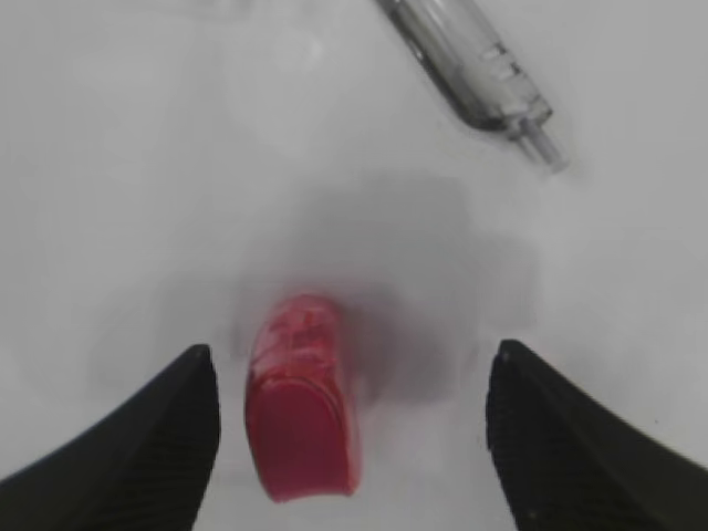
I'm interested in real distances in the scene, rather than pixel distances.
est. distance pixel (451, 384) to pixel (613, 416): 2.0 inches.
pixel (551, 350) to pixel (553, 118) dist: 2.2 inches.
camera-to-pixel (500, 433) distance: 4.5 inches.
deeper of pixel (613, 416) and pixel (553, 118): Pixel (553, 118).
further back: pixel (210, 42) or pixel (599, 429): Pixel (210, 42).
